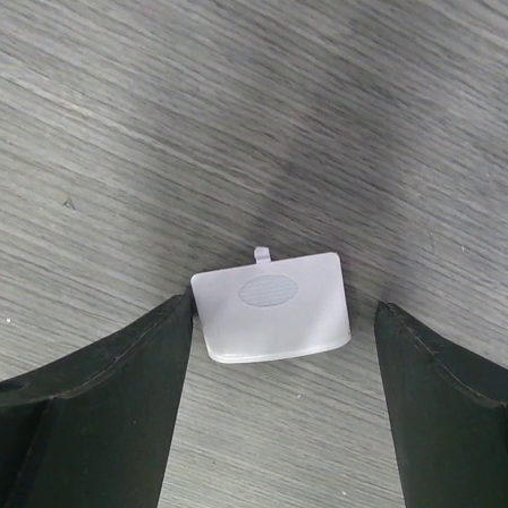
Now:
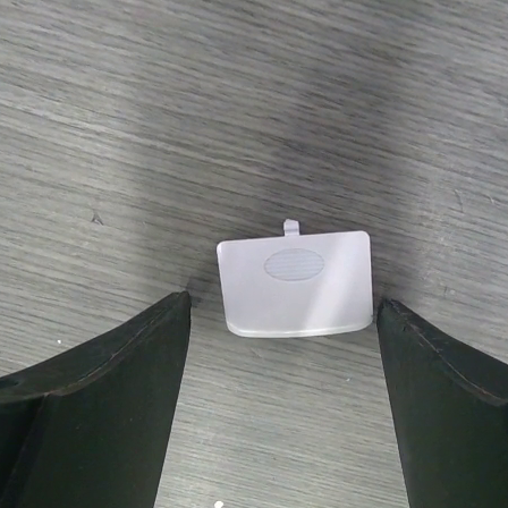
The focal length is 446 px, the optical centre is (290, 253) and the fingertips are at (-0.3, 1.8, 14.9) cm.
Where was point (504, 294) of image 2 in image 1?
[458, 335]
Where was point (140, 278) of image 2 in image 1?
[105, 269]
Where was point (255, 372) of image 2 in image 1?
[209, 378]
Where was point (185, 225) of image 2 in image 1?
[161, 223]
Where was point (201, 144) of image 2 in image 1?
[190, 147]
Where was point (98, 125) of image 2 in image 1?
[86, 109]
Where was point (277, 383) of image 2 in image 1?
[228, 391]
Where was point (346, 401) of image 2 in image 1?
[293, 416]
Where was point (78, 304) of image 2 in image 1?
[36, 286]
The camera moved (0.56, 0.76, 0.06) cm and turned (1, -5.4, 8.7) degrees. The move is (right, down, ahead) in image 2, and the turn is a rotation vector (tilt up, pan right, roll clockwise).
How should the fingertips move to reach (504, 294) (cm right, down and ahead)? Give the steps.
In image 1: (458, 335)
Lens distortion: small
With the camera's turn undone = (458, 335) rotated by (-1, 5.4, -8.7) degrees = (520, 316)
Parallax in y = 316 - 294 = 22 px
Pixels from centre = 316 - 253 = 63 px
Depth = (focal length × move down - pixels from centre × move ahead) / parallax = (446 × 0.76 - 63 × 0.06) / 22 = (338.96 - 3.78) / 22 = 335.18 / 22 = 15.2 cm
Right of the camera = (x - centre x) × depth / focal length = (504 - 290) × 15.2 / 446 = 7.3 cm
Down from the camera = (y - centre y) × depth / focal length = (294 - 253) × 15.2 / 446 = 1.4 cm
Offset = (right, down, depth) - fingertips = (7.3, 1.4, 15.2) - (-0.3, 1.8, 14.9) = (7.6, -0.4, 0.3) cm
Between the fingers? no
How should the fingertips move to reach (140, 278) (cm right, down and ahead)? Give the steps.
In image 1: (105, 269)
Lens distortion: small
With the camera's turn undone = (105, 269) rotated by (-1, 5.4, -8.7) degrees = (157, 300)
Parallax in y = 300 - 278 = 22 px
Pixels from centre = 300 - 253 = 47 px
Depth = (focal length × move down - pixels from centre × move ahead) / parallax = (446 × 0.76 - 47 × 0.06) / 22 = (338.96 - 2.82) / 22 = 336.14 / 22 = 15.3 cm
Right of the camera = (x - centre x) × depth / focal length = (140 - 290) × 15.3 / 446 = -5.1 cm
Down from the camera = (y - centre y) × depth / focal length = (278 - 253) × 15.3 / 446 = 0.9 cm
Offset = (right, down, depth) - fingertips = (-5.1, 0.9, 15.3) - (-0.3, 1.8, 14.9) = (-4.8, -0.9, 0.4) cm
Between the fingers? maybe
